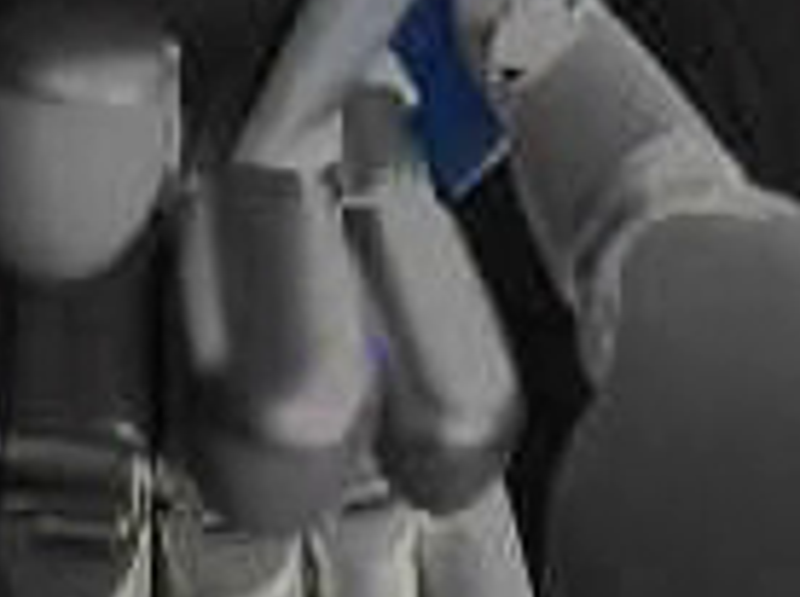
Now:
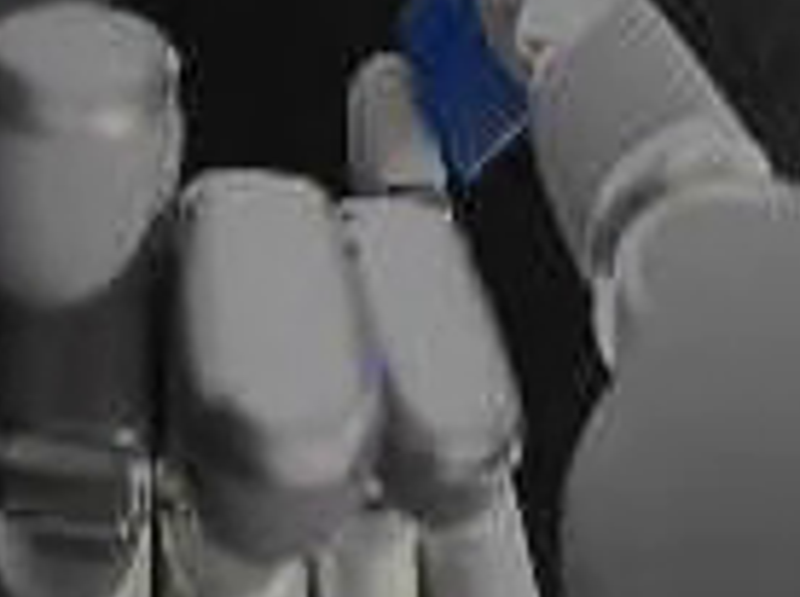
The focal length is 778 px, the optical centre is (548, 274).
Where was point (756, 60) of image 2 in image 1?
out of view
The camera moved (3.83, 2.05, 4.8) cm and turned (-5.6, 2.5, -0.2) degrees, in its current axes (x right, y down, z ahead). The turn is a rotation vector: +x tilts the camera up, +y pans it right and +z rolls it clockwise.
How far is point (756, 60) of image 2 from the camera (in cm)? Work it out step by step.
Match in image 1: out of view, so can't triangulate
Depth by eye ~ 120.7 cm
